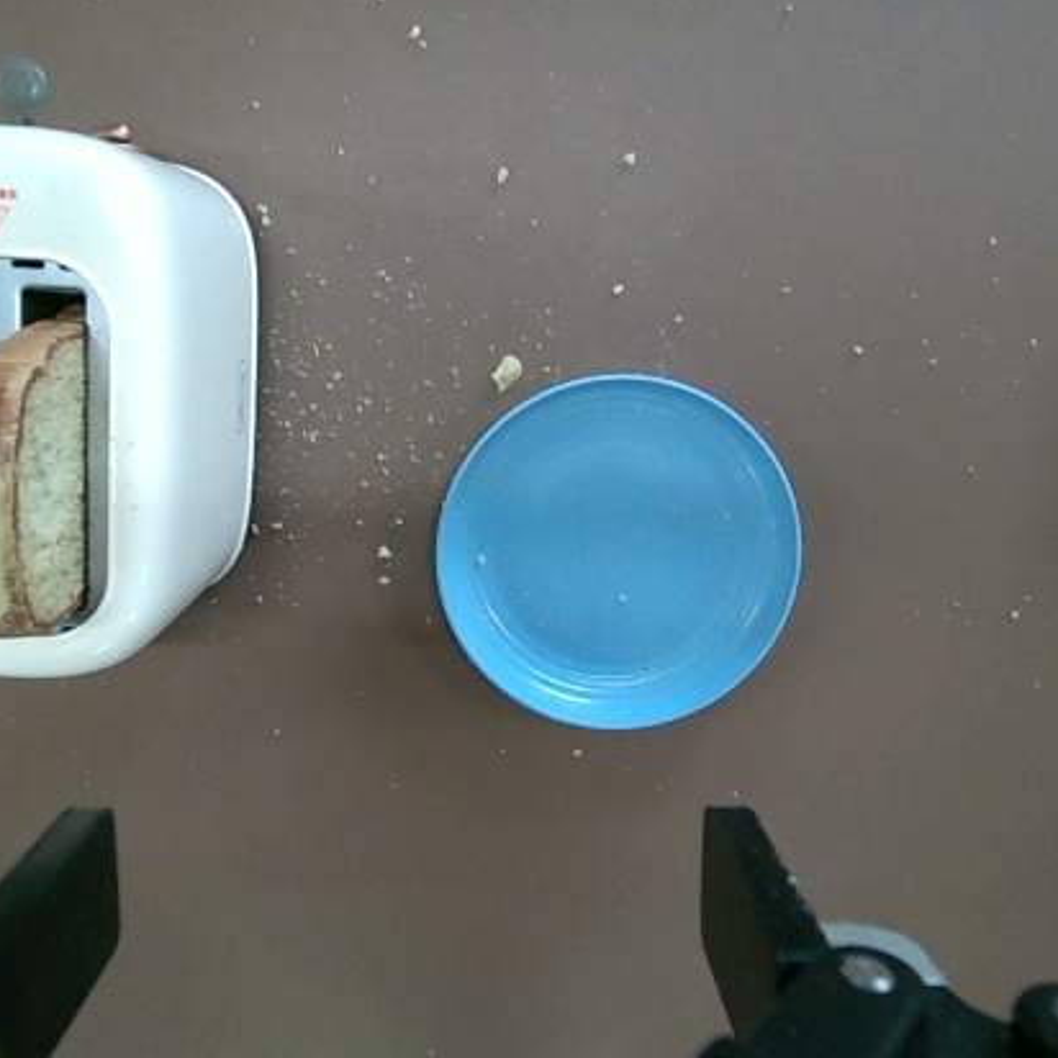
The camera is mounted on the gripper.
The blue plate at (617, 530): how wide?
From the image, the width of the blue plate at (617, 530) is estimated at 19.7 centimeters.
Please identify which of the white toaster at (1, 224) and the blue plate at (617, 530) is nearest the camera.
When the white toaster at (1, 224) and the blue plate at (617, 530) are compared by distance to the camera, the closer is the white toaster.
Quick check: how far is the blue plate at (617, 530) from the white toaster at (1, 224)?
The 3D distance between the blue plate at (617, 530) and the white toaster at (1, 224) comes to 34.0 centimeters.
